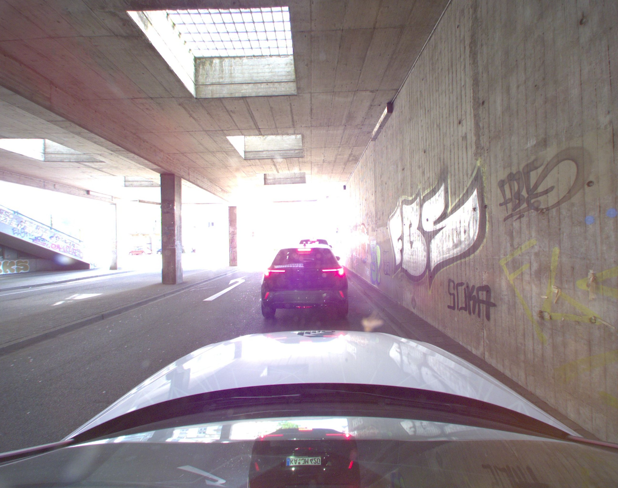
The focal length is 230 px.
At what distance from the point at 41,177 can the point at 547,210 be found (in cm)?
1753

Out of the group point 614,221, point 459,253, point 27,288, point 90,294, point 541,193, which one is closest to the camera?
point 614,221

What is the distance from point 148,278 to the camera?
35.9 feet

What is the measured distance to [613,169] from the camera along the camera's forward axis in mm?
1576

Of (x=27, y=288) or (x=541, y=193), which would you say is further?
(x=27, y=288)

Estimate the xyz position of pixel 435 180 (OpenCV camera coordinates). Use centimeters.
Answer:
(200, -101, 379)

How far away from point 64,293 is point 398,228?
36.1 ft

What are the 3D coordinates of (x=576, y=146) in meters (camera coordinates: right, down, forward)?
(2.03, -0.73, 1.78)

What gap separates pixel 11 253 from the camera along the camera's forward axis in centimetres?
1294

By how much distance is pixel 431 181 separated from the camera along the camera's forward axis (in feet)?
13.0

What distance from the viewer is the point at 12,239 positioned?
12.0 meters

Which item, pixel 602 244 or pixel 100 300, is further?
pixel 100 300

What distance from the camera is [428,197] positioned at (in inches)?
160

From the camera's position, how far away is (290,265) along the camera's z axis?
451 cm

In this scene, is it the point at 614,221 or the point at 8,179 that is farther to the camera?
the point at 8,179

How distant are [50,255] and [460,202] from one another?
2099cm

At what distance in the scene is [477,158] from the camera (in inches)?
112

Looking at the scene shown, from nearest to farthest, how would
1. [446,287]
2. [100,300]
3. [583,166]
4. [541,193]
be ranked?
[583,166] → [541,193] → [446,287] → [100,300]

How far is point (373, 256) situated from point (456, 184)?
15.3 ft

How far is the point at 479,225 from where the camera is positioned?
2.83 m

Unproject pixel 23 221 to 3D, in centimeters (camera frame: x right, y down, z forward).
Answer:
(-1508, -110, 1203)

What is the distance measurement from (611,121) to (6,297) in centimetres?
1375

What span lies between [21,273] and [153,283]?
434 inches
